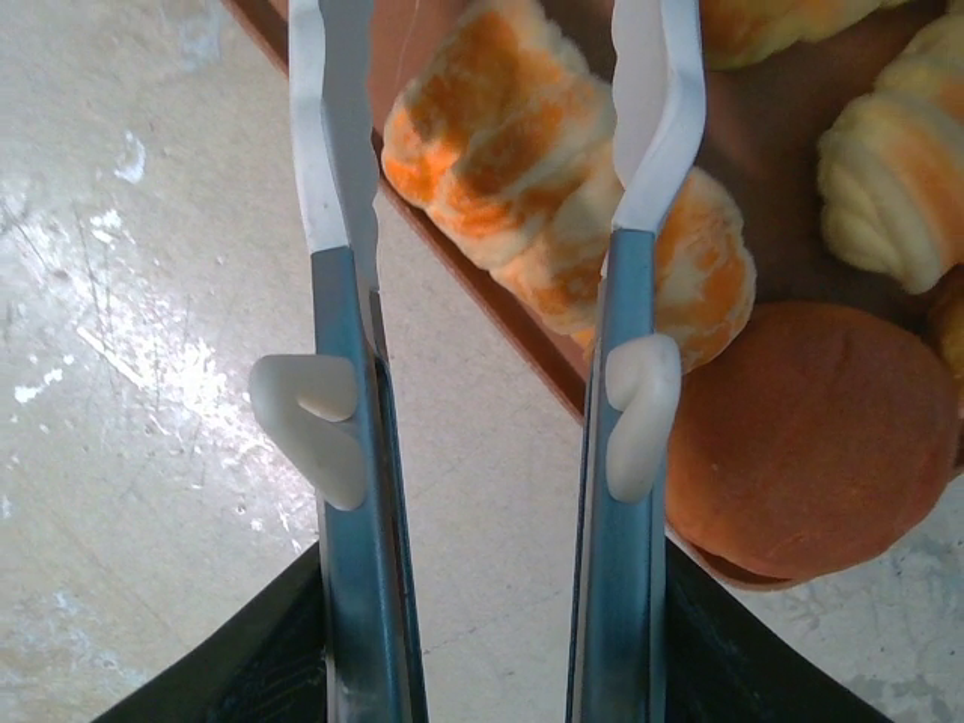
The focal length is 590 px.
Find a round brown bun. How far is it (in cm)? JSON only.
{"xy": [815, 437], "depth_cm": 16.4}
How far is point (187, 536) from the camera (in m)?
0.214
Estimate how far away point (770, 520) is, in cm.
17.3
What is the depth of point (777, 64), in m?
0.184
